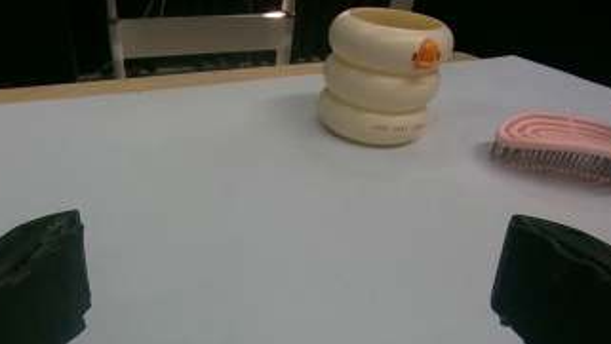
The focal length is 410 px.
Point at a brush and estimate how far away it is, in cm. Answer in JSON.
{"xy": [571, 147], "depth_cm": 33.4}
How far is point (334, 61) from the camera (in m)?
0.36
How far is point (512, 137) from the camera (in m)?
0.35
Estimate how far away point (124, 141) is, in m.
0.35
